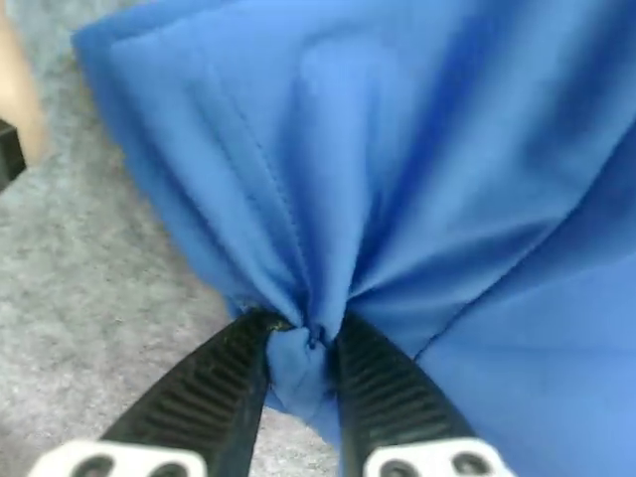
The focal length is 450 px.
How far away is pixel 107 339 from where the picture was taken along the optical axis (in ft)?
0.426

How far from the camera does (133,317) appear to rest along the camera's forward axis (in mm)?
124

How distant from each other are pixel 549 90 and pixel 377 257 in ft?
0.165

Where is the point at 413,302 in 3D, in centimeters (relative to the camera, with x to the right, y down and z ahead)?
(2.2, 1.7, 11.6)

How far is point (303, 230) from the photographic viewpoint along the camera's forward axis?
0.340ft

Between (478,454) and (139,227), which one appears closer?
(478,454)

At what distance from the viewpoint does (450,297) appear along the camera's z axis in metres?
0.115

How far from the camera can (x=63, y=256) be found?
0.378 feet

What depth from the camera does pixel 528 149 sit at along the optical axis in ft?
0.314

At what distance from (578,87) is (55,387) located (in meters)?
0.166

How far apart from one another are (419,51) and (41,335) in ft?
0.418

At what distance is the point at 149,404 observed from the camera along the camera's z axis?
0.284 ft

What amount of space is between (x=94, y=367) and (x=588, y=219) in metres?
0.141

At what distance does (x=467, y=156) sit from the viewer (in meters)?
0.095

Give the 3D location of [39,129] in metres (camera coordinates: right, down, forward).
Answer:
(-0.063, -0.024, 0.099)

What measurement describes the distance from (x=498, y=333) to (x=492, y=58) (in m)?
0.071

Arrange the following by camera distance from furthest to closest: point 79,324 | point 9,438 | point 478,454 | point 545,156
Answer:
point 9,438, point 79,324, point 545,156, point 478,454

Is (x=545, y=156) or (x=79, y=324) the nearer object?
(x=545, y=156)

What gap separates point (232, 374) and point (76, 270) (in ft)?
0.175

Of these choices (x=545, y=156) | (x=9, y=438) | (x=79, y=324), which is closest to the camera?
(x=545, y=156)

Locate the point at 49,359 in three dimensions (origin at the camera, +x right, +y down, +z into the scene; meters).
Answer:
(-0.084, 0.036, 0.136)

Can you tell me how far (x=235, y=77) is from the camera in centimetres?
8.7
